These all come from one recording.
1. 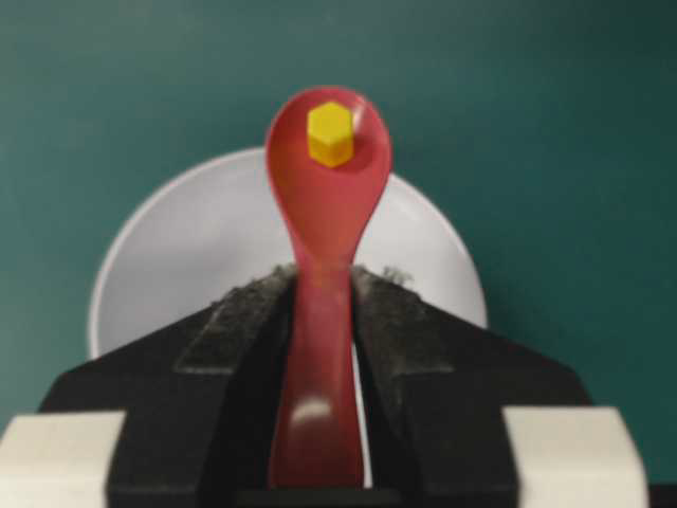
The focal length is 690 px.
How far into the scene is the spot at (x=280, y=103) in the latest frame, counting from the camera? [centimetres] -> 40.0 cm
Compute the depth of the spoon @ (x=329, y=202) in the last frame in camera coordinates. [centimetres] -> 16.8 cm
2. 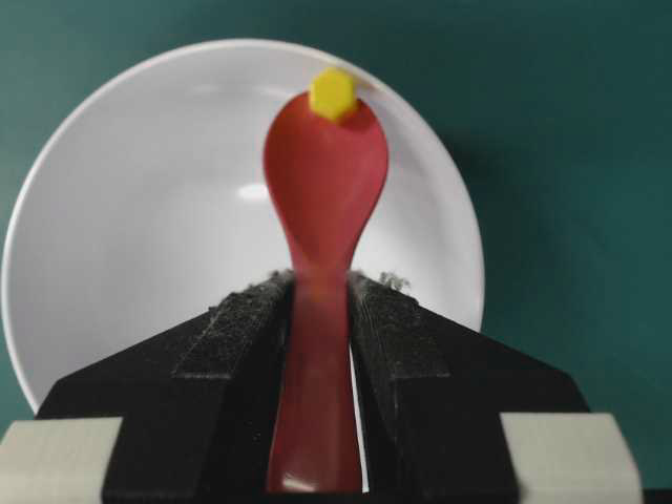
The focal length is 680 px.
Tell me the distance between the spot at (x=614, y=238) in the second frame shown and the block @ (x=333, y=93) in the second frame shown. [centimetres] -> 15.0 cm
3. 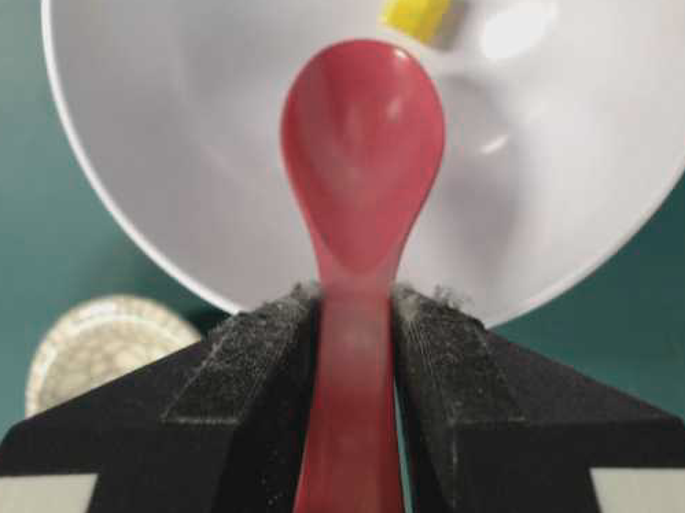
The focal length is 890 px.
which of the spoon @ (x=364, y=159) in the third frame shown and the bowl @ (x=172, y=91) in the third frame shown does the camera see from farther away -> The bowl
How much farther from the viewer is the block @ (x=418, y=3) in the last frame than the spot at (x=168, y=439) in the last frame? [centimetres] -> 15.0 cm
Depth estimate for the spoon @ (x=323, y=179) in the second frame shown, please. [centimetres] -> 17.2 cm
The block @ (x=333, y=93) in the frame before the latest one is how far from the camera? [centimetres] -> 18.4 cm
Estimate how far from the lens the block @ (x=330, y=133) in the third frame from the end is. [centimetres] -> 17.0 cm
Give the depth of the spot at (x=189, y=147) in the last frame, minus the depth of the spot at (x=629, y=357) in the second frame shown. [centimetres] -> -4.2 cm
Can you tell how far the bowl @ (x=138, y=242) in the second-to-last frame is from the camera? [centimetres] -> 25.7 cm
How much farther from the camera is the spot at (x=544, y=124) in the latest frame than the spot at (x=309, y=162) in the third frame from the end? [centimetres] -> 5.6 cm
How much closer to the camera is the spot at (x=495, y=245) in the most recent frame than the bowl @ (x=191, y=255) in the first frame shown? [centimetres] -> 8.9 cm
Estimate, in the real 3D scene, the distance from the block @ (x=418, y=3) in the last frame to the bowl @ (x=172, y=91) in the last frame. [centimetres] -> 6.8 cm
